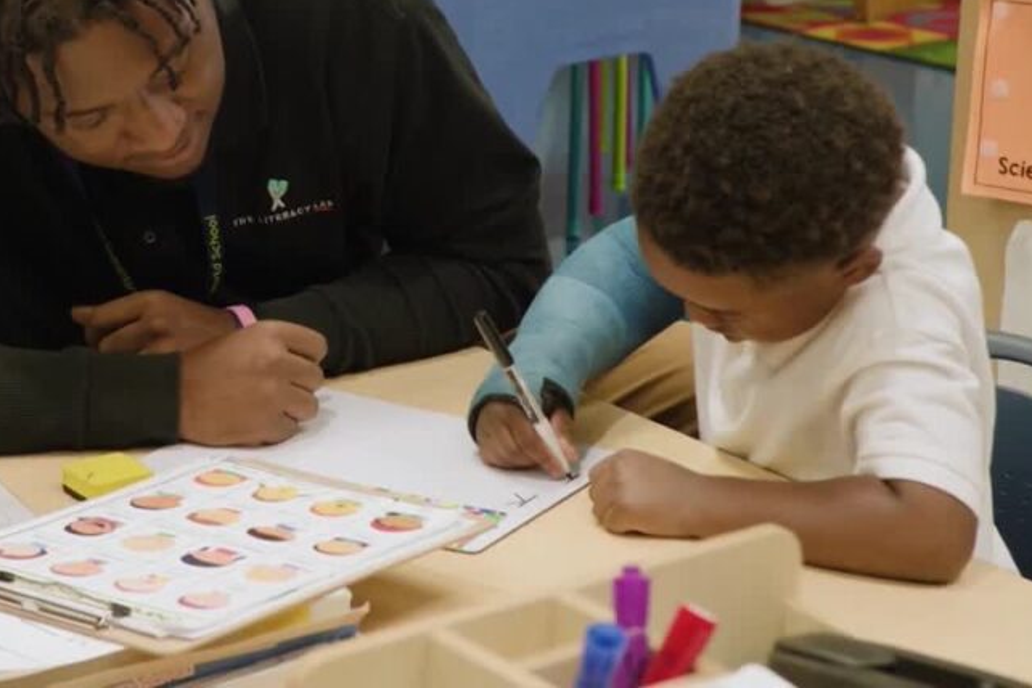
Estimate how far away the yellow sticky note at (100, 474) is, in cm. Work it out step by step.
Endpoints: (62, 488), (146, 464)
Real size ≈ 6.2 cm
Size in pixels = √((146 − 62)² + (488 − 464)²) = 87 px
Focal length ≈ 2010 px
Depth = focal length × real size ÷ size in pixels = 2010 × 6.2 ÷ 87 = 143.2 cm
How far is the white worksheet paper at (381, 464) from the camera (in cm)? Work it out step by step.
Endpoints: (148, 461), (599, 453)
Real size ≈ 32.6 cm
Size in pixels = √((599 − 148)² + (461 − 453)²) = 451 px
Depth = focal length × real size ÷ size in pixels = 2010 × 32.6 ÷ 451 = 145.3 cm
